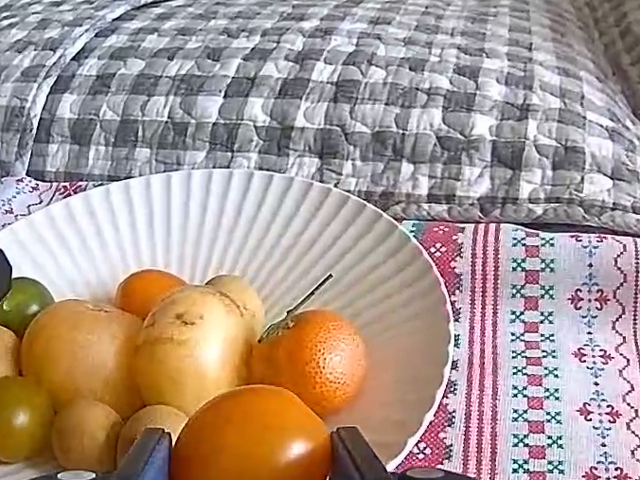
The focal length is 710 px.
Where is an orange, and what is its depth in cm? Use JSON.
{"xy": [310, 353], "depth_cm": 21.6}
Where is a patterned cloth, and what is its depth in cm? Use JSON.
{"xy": [598, 353], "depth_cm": 25.7}
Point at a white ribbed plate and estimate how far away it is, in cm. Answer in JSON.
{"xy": [283, 233], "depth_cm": 30.2}
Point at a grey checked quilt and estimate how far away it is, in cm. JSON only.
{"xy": [462, 80], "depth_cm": 35.8}
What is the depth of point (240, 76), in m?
0.391
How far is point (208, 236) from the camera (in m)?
0.314
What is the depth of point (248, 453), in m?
0.127
